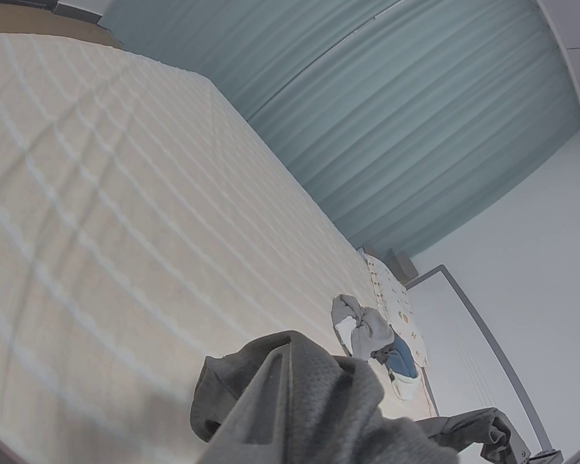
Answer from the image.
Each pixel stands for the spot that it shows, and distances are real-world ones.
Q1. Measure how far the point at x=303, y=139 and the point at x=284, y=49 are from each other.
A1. Roughly 2.0 ft in a straight line.

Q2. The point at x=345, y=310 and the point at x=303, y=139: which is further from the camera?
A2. It would be the point at x=303, y=139.

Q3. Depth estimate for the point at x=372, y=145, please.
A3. Roughly 5.1 ft.

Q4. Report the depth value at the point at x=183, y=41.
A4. That's 4.3 ft.

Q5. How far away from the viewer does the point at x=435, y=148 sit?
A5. About 4.9 ft from the camera.

